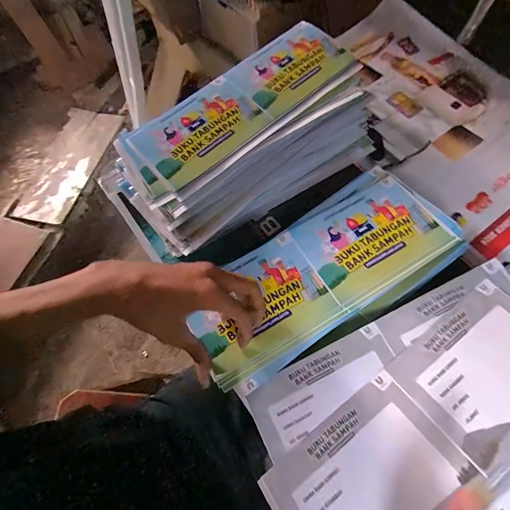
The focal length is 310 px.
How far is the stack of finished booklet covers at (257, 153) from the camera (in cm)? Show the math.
Opposite edges: (135, 208), (360, 65)
Real size ≈ 35.8 cm
Size in pixels = √((360 - 135)² + (208 - 65)²) = 267 px
Depth = focal length × real size / size in pixels = 310 × 35.8 / 267 = 41.6 cm
